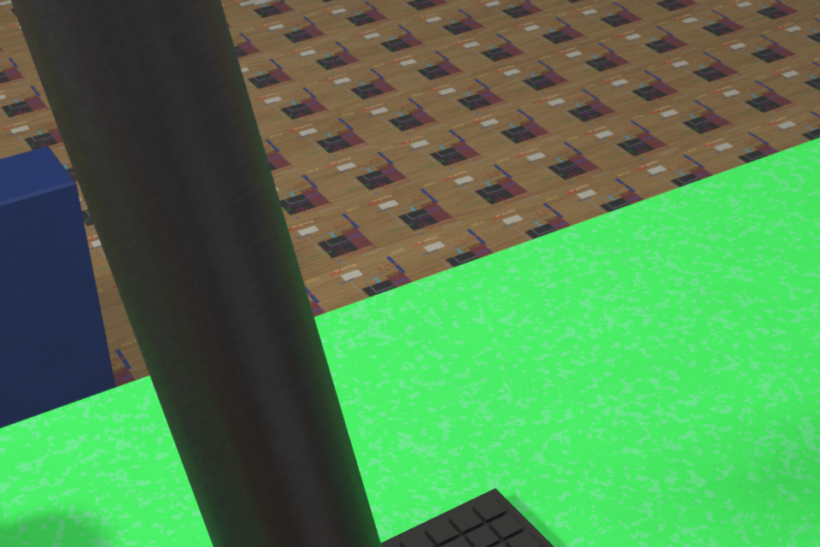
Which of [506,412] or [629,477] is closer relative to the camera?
[629,477]

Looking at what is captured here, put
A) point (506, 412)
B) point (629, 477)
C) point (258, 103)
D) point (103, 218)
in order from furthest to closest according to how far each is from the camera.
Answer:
point (258, 103), point (506, 412), point (629, 477), point (103, 218)

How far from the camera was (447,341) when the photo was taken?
107.0 cm

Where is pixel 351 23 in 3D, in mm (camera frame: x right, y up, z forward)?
(-145, 621, 3331)

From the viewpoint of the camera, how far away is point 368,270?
2441 mm

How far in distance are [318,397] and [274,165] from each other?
7.702ft

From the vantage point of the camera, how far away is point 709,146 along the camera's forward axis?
2.784 m

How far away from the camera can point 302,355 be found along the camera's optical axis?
43.5 cm

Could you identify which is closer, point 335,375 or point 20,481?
point 20,481

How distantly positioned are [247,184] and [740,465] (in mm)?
630

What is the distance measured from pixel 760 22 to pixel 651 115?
574 mm

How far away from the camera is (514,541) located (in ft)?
2.844

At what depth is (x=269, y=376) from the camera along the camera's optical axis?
1.400ft

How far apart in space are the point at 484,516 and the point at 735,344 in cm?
28.9

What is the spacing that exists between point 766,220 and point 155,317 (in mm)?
887

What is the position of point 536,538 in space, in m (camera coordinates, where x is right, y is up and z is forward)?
(0.083, -0.173, 0.872)

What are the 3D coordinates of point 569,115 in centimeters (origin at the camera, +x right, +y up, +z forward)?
(34.6, 34.2, 290.9)

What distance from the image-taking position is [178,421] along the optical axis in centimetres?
43.8

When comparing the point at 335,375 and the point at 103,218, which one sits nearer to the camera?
the point at 103,218

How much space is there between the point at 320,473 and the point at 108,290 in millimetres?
2027

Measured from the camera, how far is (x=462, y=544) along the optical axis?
0.865m

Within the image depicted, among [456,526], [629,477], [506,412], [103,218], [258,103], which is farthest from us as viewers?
[258,103]

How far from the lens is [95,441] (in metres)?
0.981
